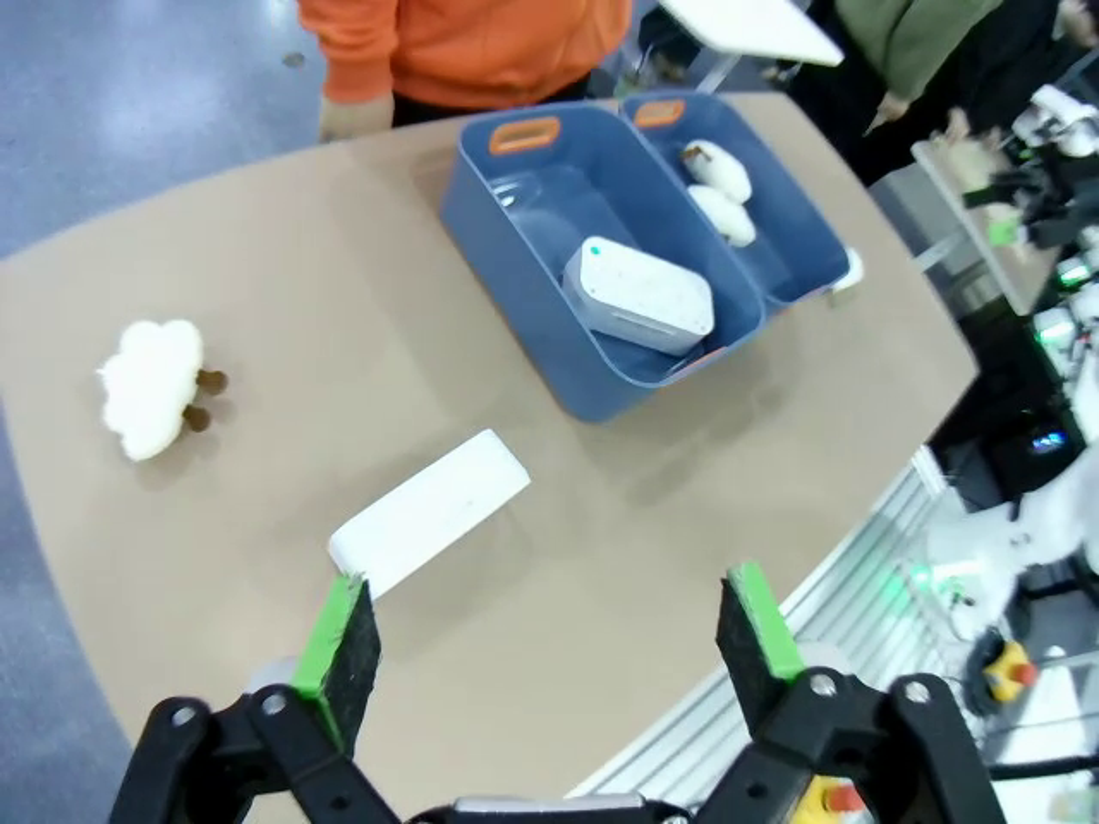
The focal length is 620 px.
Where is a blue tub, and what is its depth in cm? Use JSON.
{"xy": [555, 175], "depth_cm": 62.6}
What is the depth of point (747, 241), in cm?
66.3
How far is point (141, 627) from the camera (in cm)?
34.4
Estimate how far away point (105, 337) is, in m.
0.40
